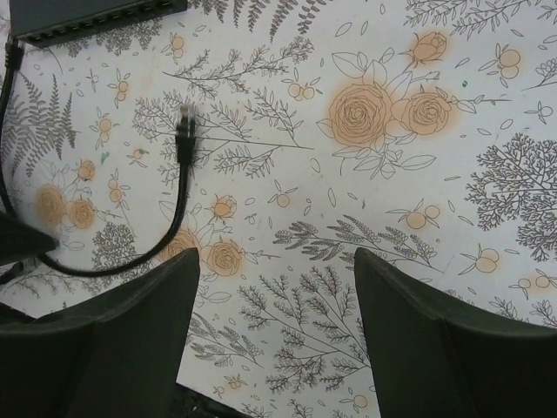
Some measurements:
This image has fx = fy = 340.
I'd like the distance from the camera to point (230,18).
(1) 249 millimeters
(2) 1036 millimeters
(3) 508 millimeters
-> (1) 249 millimeters
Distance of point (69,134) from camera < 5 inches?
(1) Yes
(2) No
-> (2) No
